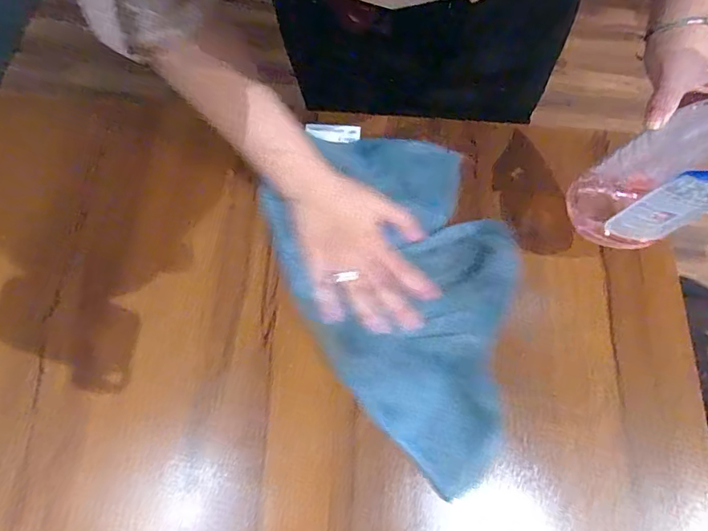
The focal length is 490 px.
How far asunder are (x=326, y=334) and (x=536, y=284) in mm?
212

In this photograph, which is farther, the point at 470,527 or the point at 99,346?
the point at 99,346

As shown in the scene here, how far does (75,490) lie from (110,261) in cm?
21.3

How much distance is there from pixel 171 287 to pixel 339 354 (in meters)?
0.179

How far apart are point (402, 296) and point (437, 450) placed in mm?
142

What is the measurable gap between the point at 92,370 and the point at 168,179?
0.207m

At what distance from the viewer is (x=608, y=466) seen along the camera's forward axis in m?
0.439

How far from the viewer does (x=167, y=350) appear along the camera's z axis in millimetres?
461

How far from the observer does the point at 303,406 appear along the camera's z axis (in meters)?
0.450

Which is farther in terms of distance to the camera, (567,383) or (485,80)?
(485,80)

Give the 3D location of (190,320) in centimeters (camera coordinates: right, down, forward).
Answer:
(-15.8, 5.3, 47.5)

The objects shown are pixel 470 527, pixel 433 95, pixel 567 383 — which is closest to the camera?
pixel 470 527

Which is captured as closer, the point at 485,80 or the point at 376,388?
the point at 376,388

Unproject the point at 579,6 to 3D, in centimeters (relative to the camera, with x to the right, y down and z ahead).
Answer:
(30.1, -34.5, 65.5)

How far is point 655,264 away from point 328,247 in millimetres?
345

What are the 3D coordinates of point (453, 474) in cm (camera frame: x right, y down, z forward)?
(8.7, 18.3, 43.1)

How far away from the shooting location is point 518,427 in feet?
1.441

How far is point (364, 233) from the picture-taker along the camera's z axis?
478mm

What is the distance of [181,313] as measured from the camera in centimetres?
47.7

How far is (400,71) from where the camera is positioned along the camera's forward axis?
0.654 metres

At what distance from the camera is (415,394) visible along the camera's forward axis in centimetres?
45.3

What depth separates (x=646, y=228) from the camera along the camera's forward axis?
0.399m

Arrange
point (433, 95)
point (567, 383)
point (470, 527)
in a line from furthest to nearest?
1. point (433, 95)
2. point (567, 383)
3. point (470, 527)
